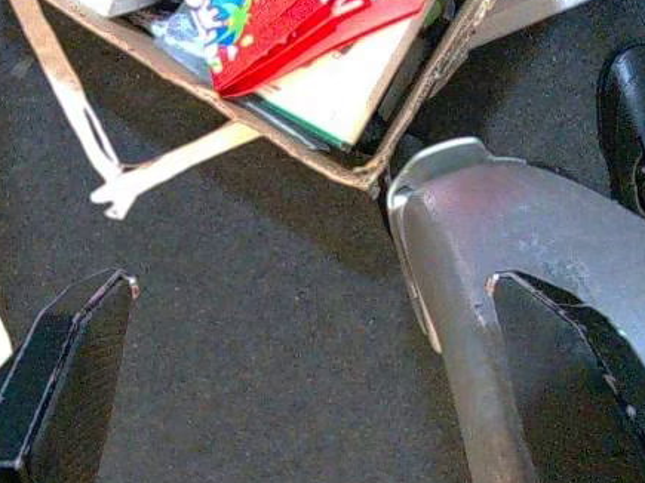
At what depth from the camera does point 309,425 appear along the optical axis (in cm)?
65.8

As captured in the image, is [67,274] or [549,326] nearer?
[549,326]

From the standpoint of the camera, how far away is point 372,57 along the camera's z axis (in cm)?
42.1

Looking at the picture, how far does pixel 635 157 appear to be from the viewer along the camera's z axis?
589 millimetres

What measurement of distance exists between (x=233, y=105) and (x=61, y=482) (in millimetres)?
383

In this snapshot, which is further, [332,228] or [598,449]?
[332,228]

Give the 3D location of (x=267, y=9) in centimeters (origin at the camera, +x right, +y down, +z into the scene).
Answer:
(-4.1, -16.9, 43.0)

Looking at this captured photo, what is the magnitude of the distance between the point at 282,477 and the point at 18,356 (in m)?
0.645

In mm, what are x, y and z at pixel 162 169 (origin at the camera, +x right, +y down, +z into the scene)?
(-167, -74, 612)

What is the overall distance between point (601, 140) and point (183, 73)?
1.311ft

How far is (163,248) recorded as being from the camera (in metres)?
0.628

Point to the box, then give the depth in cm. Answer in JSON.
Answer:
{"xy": [366, 175], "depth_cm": 42.6}

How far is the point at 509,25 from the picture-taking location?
1.870ft

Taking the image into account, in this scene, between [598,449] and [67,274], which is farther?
[67,274]

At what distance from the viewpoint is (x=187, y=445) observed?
674mm

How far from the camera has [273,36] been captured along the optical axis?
43.1 centimetres

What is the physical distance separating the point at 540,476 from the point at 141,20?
48.3 cm

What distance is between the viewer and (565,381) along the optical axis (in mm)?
89
